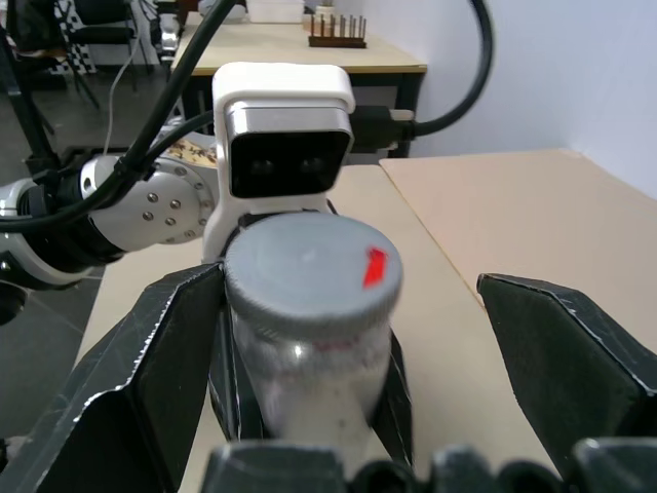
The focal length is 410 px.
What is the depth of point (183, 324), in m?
0.072
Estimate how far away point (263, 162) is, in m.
0.139
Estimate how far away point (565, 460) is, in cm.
7.0
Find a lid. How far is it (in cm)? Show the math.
Position in the image: (311, 276)
Endpoints: (226, 276), (401, 276)
Apparent span = 401 − 226 = 175 px
Physical span ≈ 4.2 cm
Distance = focal length × physical span ÷ apparent span = 410 × 4.2 ÷ 175 = 9.8 cm
